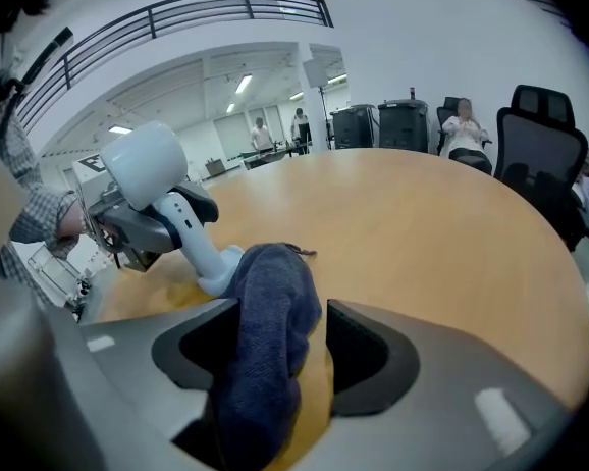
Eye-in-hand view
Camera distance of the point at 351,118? 144.2 cm
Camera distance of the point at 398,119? 109.4 cm
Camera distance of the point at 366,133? 149.0 cm
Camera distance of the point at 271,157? 172.7 cm
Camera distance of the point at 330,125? 174.5 cm
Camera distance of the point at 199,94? 183.1 cm
